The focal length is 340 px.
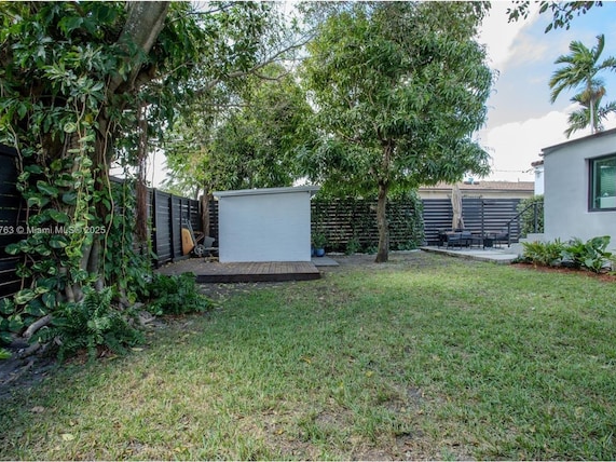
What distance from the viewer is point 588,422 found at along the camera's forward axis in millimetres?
1927

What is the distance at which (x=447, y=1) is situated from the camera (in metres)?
7.54

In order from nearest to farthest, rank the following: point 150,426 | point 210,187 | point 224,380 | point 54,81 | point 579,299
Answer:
point 150,426, point 224,380, point 54,81, point 579,299, point 210,187

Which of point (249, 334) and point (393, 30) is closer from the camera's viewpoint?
point (249, 334)

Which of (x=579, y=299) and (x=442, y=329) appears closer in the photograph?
(x=442, y=329)

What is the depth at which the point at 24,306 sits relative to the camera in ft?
10.5

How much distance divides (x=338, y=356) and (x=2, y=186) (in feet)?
11.1

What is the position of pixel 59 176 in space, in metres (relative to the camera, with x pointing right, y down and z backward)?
(-2.44, -0.53, -3.36)

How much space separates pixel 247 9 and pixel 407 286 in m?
5.41

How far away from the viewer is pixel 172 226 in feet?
30.0

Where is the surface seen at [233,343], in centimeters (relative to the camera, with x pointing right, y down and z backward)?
(-70, 106, -322)

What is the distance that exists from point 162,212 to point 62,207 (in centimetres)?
517

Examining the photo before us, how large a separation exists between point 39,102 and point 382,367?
4.09 meters

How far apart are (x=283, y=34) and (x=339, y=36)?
4.52ft

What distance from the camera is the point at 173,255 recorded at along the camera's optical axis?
29.8ft

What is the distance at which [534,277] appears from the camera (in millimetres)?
6590

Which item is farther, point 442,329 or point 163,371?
point 442,329

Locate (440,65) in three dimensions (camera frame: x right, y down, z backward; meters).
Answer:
(3.09, -3.85, -7.95)

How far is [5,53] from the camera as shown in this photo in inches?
125

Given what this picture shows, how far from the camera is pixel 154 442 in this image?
5.91 feet

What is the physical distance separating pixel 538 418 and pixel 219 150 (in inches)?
415

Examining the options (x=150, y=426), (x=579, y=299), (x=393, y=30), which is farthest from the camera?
(x=393, y=30)

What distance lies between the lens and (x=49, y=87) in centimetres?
341
